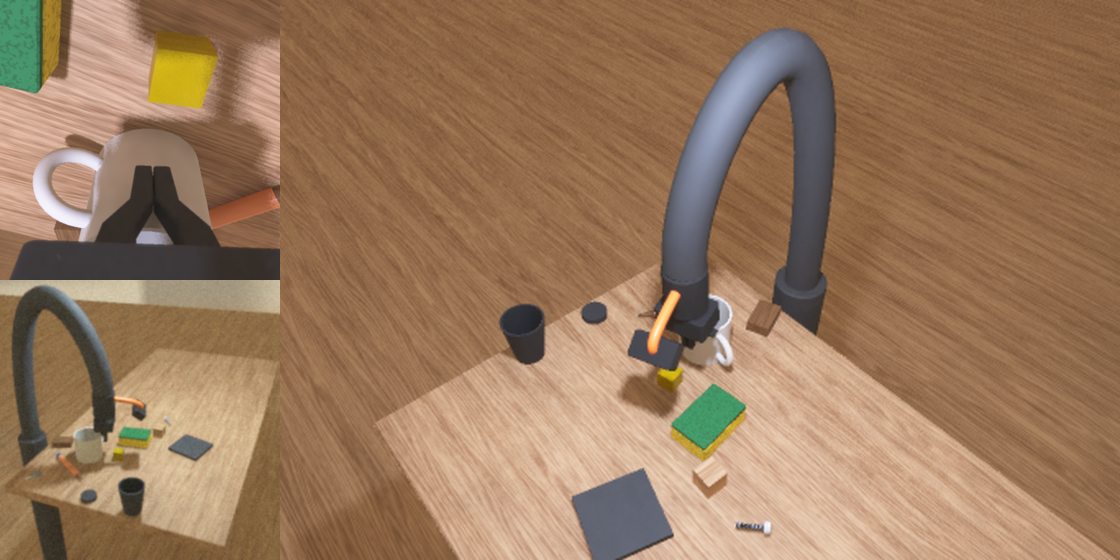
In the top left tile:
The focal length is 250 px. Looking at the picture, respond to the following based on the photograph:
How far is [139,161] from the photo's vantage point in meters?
0.151

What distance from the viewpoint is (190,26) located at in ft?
0.436

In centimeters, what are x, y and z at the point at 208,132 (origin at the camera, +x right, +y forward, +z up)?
(4.7, 17.6, 0.5)

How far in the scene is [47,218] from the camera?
0.251 metres

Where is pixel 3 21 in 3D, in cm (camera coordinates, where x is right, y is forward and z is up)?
(-5.5, 10.0, 4.8)

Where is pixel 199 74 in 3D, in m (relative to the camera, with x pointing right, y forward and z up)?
(0.028, 0.120, 0.031)

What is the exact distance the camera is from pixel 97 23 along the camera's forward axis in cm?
13.3

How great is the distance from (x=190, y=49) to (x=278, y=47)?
2.19 inches

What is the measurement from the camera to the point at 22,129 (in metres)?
0.180

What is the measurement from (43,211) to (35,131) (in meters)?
0.101

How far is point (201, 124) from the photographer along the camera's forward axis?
0.172 meters

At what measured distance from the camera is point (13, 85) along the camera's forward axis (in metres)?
0.118

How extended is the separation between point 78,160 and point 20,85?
6.2cm

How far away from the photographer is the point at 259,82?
0.151m

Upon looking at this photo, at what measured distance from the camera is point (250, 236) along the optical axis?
0.840 feet
